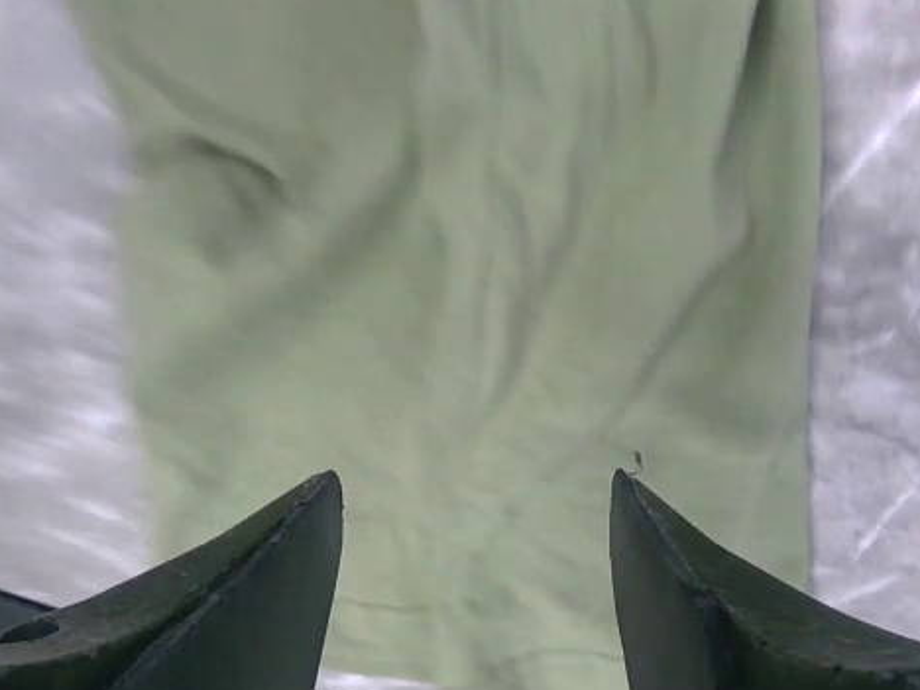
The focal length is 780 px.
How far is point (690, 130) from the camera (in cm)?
22.0
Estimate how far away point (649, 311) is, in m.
0.238
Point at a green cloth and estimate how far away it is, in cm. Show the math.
Position in the image: (468, 221)
Endpoints: (132, 336), (806, 336)
Size in the image = 806 - 132 = 674 px
True size: about 22.9 cm
Distance = focal length * true size / size in the image = 780 * 22.9 / 674 = 26.5 cm
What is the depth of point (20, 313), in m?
0.286
